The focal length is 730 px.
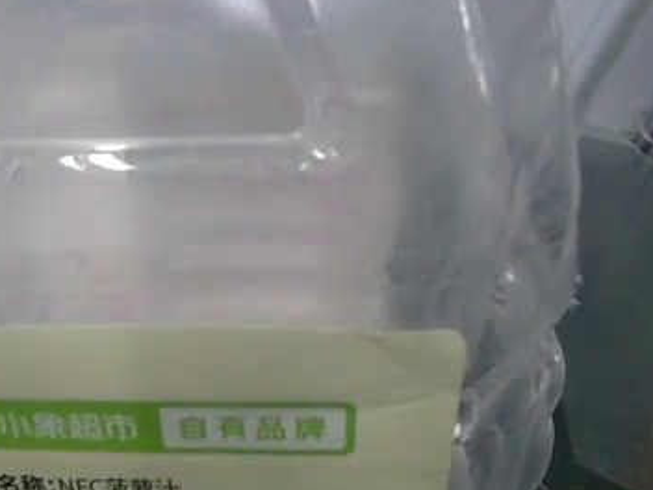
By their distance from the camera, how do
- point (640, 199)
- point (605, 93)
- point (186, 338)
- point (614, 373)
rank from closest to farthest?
point (186, 338)
point (614, 373)
point (640, 199)
point (605, 93)

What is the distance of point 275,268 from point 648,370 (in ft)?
2.122

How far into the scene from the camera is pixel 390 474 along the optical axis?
0.064 m

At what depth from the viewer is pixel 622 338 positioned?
65.6 cm

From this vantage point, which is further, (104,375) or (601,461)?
(601,461)

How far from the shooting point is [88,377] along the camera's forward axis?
0.059 metres

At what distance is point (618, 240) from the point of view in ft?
2.479

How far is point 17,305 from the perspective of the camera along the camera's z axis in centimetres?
6.1

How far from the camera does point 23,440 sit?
0.201 feet

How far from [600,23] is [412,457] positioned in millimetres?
467

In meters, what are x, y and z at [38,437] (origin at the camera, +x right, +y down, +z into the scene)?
(-0.025, 0.017, 0.061)

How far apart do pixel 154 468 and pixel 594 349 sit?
0.630 meters

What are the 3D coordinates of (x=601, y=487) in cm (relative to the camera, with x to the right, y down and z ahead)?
(3.5, 3.1, 9.2)

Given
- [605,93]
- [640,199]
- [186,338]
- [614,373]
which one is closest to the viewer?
[186,338]

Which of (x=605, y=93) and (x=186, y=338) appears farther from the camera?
(x=605, y=93)

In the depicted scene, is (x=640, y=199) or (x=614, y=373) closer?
(x=614, y=373)

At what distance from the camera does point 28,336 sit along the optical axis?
5.9cm

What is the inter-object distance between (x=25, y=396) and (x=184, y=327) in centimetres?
1.6

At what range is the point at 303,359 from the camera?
0.059m

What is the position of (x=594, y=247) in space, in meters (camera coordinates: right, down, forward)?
(0.264, 0.004, 0.738)

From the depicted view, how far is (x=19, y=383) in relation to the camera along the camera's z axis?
6.0 centimetres
